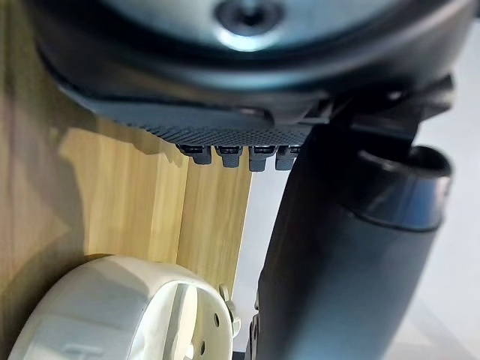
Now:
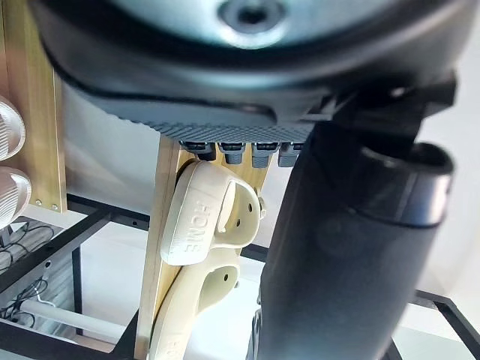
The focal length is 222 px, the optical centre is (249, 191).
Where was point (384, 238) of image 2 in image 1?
on the gripper
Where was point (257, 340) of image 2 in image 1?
on the gripper
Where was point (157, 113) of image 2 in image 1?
moved
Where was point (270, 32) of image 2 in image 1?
moved
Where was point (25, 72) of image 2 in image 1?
out of view
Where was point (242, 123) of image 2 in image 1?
moved
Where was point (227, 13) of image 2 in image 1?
moved
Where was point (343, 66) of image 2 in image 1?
on the gripper
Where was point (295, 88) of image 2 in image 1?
on the gripper
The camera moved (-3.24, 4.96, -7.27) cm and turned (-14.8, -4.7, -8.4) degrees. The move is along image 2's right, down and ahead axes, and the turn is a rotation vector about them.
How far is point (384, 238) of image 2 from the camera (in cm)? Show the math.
Same point in image 1: it moves with the camera, so can't triangulate
Depth ~ 4.6 cm
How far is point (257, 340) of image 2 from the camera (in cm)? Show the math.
Same point in image 1: it moves with the camera, so can't triangulate
Depth ~ 8.0 cm
